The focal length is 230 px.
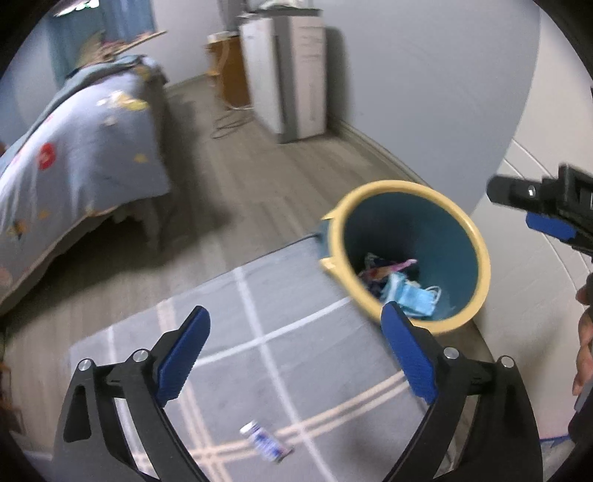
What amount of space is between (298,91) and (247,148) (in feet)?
1.107

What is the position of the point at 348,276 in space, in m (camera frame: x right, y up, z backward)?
(0.060, -0.037, -0.262)

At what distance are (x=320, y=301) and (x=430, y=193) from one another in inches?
10.57

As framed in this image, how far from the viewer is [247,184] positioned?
0.781 m

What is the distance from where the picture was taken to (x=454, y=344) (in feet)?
1.394

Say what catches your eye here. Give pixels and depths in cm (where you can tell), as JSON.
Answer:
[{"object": "white cabinet", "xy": [289, 74], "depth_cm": 68.8}, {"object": "blue patterned quilt", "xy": [74, 159]}]

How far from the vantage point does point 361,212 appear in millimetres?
366

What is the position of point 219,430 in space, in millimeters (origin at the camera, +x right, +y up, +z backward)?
(-93, -222, -193)

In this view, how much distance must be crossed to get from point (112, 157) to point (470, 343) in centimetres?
101.3

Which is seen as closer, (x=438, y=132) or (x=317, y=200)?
(x=438, y=132)

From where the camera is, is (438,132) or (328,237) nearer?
(328,237)

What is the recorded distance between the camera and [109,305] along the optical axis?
52.2cm

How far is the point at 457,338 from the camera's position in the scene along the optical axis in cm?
43.1

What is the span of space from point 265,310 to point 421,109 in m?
0.673

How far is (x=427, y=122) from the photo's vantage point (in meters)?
0.517

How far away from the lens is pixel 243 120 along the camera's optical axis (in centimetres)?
112.5

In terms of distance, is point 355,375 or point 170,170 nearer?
point 355,375

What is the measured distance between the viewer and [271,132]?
3.219ft
